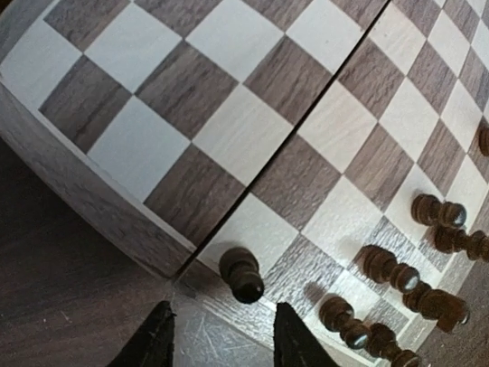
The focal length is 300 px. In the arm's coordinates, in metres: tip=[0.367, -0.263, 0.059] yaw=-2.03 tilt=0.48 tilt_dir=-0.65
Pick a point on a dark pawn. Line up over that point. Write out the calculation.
Dark pawn: pixel (238, 263)
Spot straight below the gripper: (219, 290)
Gap right in the picture ~ 0.006 m
Gap up in the picture ~ 0.015 m
Picture right, in the arm's axes = (cos(yaw), sin(yaw)) = (cos(-2.03), sin(-2.03)) = (-0.443, -0.896)
Picture up, in the arm's axes = (-sin(yaw), cos(yaw)) = (0.896, -0.443)
Move = gap right * picture right + gap up * picture up = 0.006 * (-0.443, -0.896) + 0.015 * (0.896, -0.443) = (0.011, -0.012) m
Goal = tip + move = (0.367, -0.263) + (0.011, -0.012) = (0.378, -0.275) m
Length of the move = sqrt(0.011**2 + (-0.012)**2) = 0.016 m
Already lined up (within 0.02 m)? 0.016 < 0.02, so yes
